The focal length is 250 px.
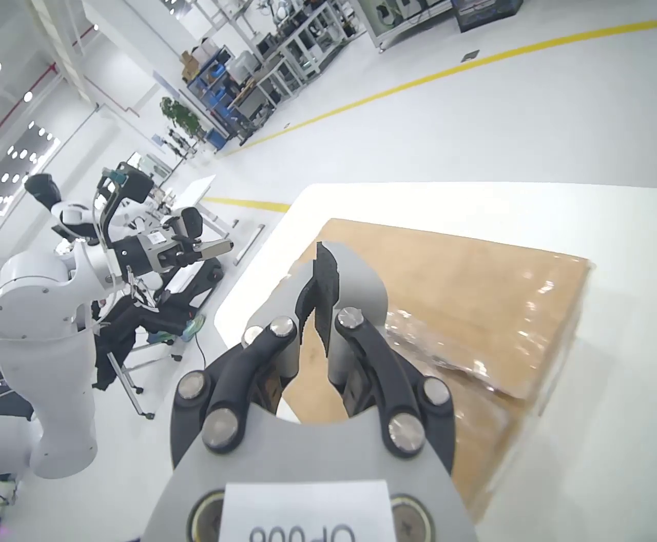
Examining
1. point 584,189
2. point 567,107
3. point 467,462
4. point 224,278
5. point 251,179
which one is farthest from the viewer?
point 251,179

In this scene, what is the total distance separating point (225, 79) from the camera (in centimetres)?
491.6

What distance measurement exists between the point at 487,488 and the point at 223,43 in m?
7.051

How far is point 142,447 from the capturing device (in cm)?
167.6

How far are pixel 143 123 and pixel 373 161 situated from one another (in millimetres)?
6764

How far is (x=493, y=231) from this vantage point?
0.382 metres

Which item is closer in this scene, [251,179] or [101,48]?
[251,179]

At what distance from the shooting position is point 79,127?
536.5 centimetres

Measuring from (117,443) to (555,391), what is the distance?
2.899 m

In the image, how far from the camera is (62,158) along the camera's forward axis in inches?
203.81

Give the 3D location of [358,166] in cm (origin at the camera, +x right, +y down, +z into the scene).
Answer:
(28.6, -74.1, 191.5)

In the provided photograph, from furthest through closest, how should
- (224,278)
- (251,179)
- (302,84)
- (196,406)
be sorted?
(302,84) > (251,179) > (224,278) > (196,406)

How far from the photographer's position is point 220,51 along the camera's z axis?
4.874 metres

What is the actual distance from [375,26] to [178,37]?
4.470 metres

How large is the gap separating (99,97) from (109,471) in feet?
24.359

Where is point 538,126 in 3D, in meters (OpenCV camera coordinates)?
(1.056, -0.654, 1.104)

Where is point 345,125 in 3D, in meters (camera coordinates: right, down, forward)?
(0.241, -1.362, 2.447)

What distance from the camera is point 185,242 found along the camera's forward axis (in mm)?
352

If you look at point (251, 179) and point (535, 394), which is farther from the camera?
point (251, 179)

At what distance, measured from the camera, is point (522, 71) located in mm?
1338

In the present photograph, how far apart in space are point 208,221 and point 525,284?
237.4 cm

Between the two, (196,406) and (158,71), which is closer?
(196,406)

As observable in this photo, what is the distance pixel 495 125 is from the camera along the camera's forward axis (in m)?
1.272
